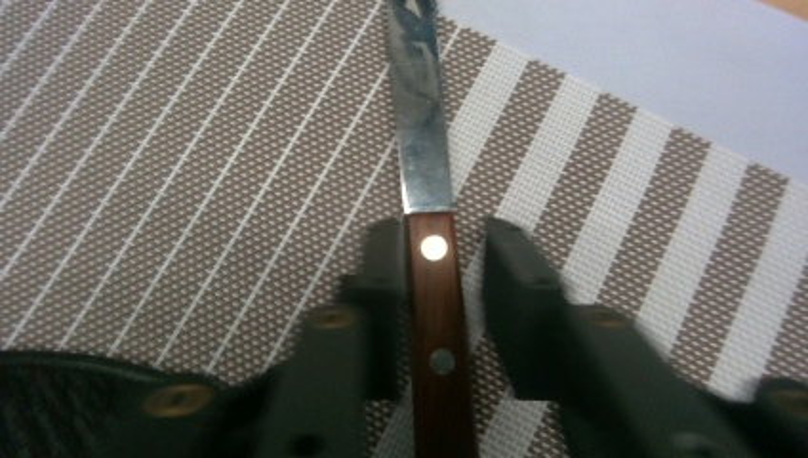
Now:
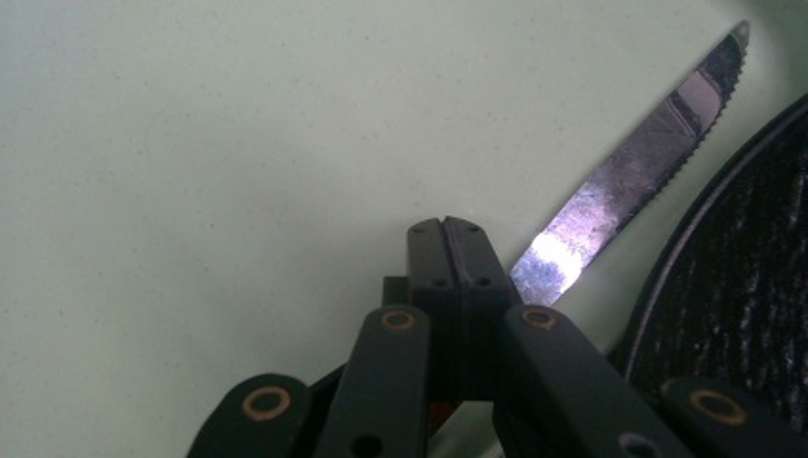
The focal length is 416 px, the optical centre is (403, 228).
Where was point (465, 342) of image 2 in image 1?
moved
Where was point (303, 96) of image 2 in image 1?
out of view
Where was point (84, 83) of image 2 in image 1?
out of view
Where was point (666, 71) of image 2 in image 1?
out of view
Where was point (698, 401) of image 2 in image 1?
on the gripper
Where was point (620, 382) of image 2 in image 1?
on the gripper
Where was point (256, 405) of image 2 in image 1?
on the gripper
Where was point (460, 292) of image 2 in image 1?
moved
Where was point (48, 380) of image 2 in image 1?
out of view
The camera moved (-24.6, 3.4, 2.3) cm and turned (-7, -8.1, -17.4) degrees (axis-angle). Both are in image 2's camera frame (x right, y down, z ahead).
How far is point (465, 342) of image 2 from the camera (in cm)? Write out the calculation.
In image 1: it moved, so can't triangulate
Estimated depth ≈ 7.6 cm
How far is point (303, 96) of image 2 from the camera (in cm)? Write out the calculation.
In image 1: out of view, so can't triangulate
Estimated depth ≈ 12.2 cm
